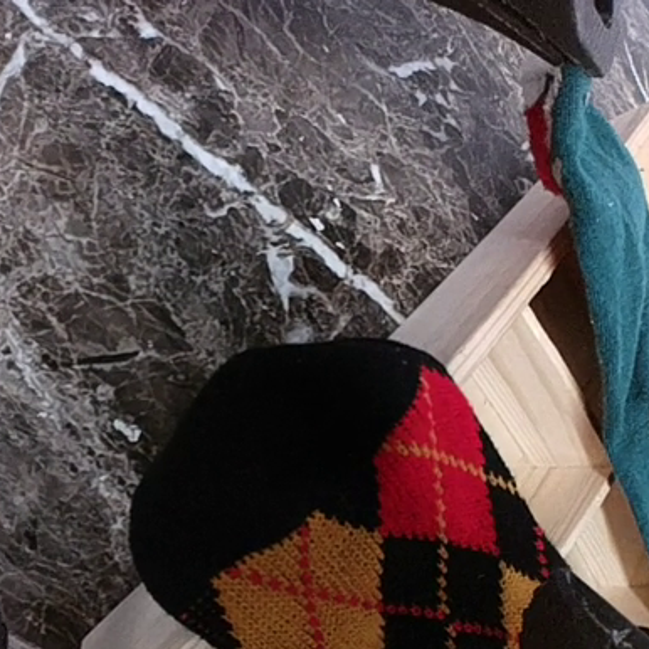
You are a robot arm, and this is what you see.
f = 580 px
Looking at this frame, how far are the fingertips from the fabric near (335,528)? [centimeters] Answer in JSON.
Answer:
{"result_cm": 3.2}
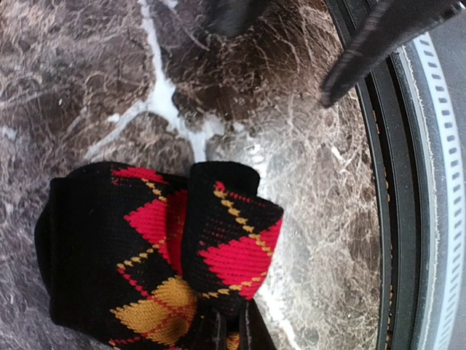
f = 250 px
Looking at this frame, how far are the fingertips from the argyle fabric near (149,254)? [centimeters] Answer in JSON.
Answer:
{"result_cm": 3.9}
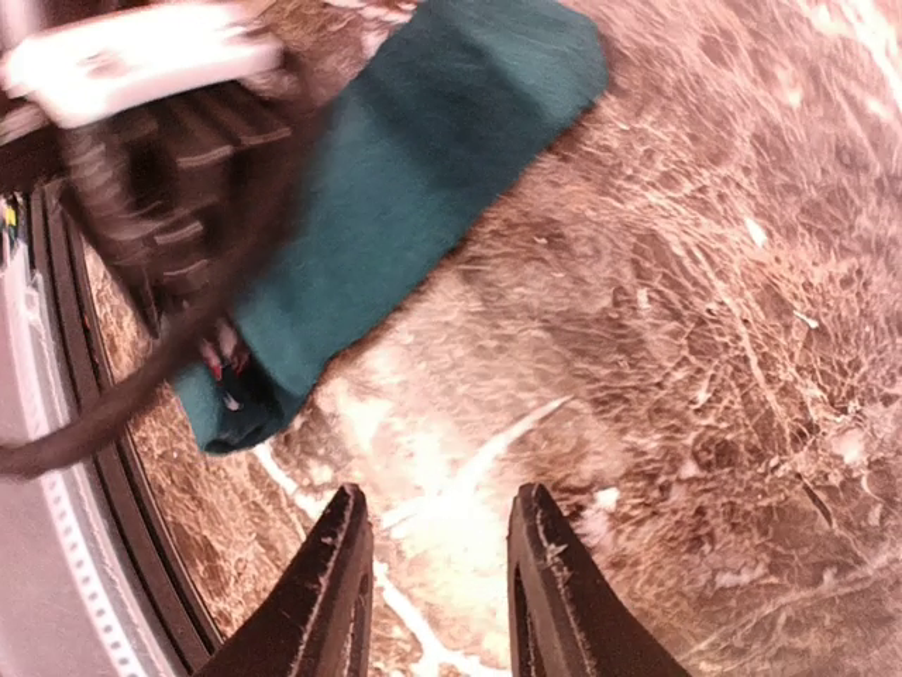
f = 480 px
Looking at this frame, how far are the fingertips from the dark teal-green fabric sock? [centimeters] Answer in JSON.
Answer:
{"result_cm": 13.2}
